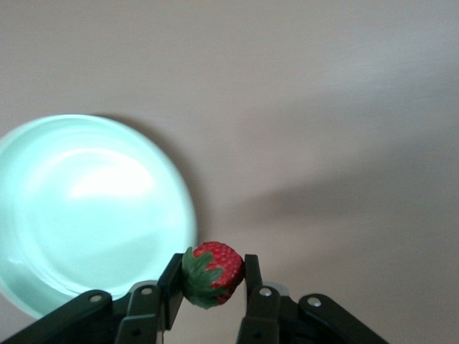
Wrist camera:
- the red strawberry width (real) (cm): 3
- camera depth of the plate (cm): 26
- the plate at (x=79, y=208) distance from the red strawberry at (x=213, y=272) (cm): 19
